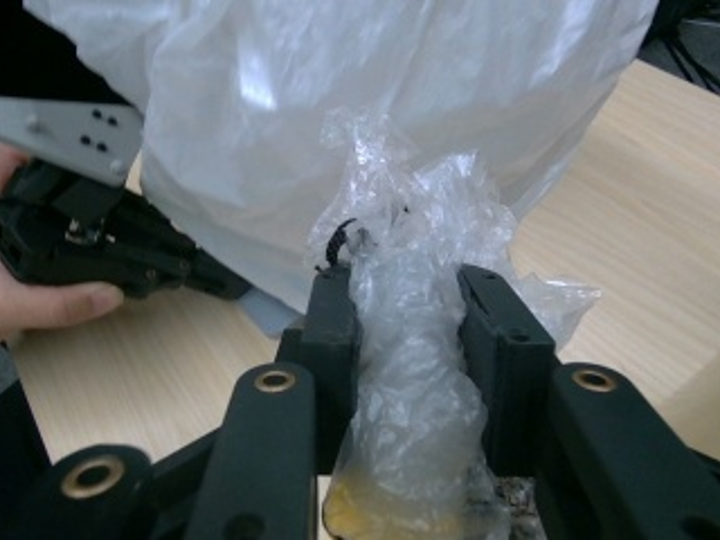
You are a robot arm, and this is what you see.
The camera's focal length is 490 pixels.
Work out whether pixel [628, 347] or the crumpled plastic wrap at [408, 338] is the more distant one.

pixel [628, 347]

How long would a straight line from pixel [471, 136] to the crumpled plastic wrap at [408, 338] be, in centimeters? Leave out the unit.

11.7

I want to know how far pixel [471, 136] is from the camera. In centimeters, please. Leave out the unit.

18.2

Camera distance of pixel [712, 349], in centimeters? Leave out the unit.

30.0

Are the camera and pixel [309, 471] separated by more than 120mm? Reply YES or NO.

NO

